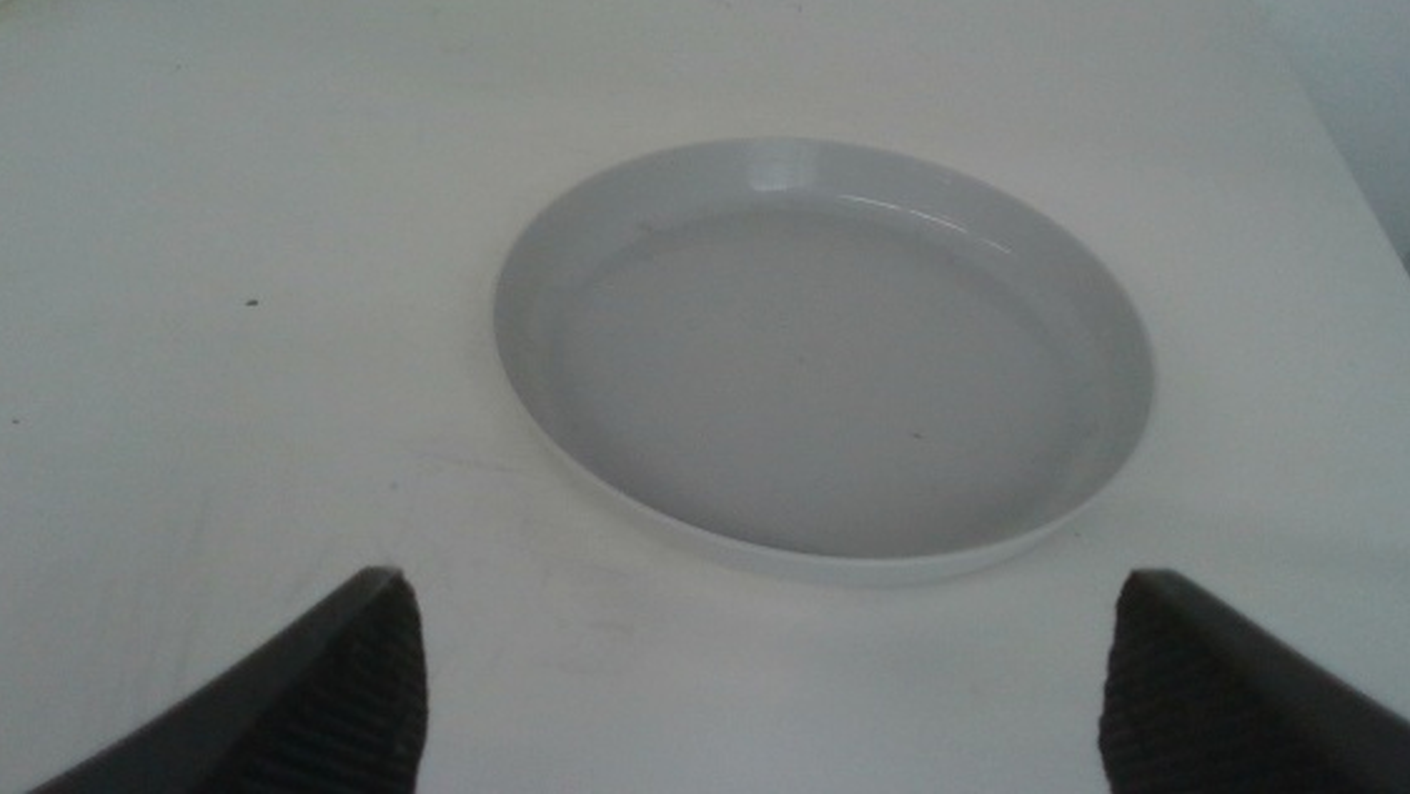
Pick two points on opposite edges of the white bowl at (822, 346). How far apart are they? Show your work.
True size: about 17.6 cm
Edge pixels: (496, 295), (1142, 424)
Size in pixels = sqrt((1142 - 496)^2 + (424 - 295)^2) = 659 px
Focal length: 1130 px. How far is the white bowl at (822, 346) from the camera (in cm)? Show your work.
Distance from the camera = focal length * true size / size in pixels = 1130 * 17.6 / 659 = 30.2 cm
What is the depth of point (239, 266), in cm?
34.4
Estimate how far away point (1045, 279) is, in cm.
35.2
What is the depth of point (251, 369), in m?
0.31
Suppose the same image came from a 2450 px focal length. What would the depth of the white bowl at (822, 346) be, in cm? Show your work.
Distance from the camera = focal length * true size / size in pixels = 2450 * 17.6 / 659 = 65.4 cm
